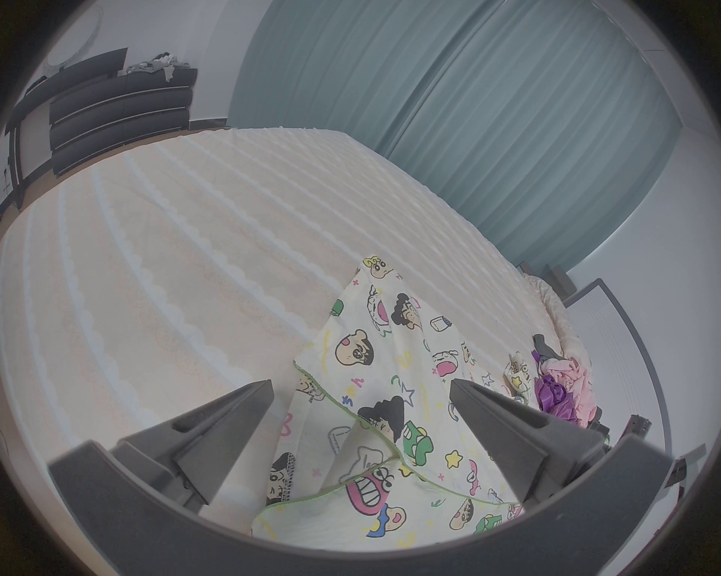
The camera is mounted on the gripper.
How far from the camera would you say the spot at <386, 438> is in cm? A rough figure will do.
about 15 cm
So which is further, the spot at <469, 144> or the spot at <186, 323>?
the spot at <469, 144>
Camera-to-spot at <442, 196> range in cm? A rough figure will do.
about 121 cm
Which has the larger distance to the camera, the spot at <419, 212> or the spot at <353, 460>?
the spot at <419, 212>
